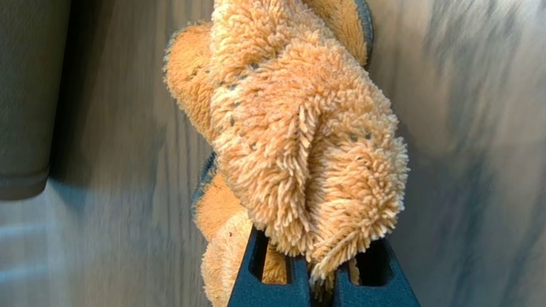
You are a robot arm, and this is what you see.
Q1. Now find how far the cloth seen at (x=289, y=117) is from the point at (x=78, y=209). Use a full sentence.
A1. As the crow flies, the point at (x=78, y=209) to the cloth seen at (x=289, y=117) is 34.2 cm.

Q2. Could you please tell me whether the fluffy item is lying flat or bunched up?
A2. The fluffy item is bunched up.

Q3. is the point at (x=418, y=112) further away than 20 cm from cam
A3. No

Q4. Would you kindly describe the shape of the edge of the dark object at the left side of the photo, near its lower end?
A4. Its lower end has a rounded corner.

Q5. How far into the scene is the cloth seen at (x=289, y=117), counting from the camera? Use a full sentence.
A5. The estimated depth of the cloth seen at (x=289, y=117) from the camera is 8.7 cm.

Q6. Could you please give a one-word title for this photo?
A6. Gripping

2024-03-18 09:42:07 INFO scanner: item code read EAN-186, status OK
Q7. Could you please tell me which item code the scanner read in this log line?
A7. The scanner read item code EAN-186.

Q8. In terms of distance from the camera, does the point at (x=13, y=154) exceed the point at (x=483, y=300)?
A8. Yes

